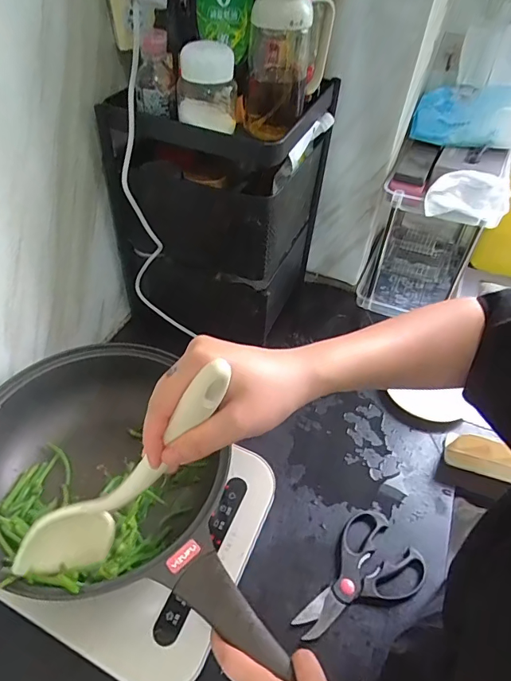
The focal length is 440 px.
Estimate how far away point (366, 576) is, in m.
0.548
